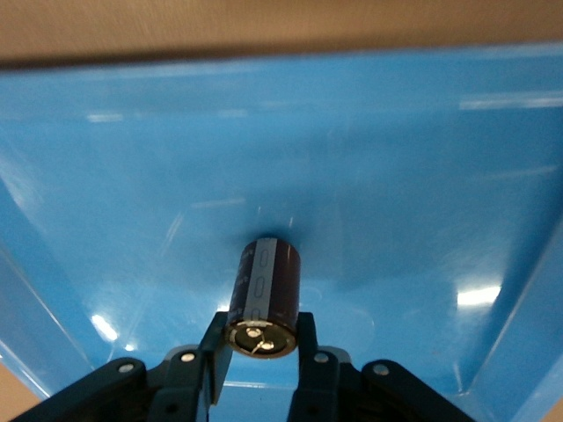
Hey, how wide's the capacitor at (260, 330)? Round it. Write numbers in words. three centimetres
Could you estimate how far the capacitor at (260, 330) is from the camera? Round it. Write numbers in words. thirteen centimetres
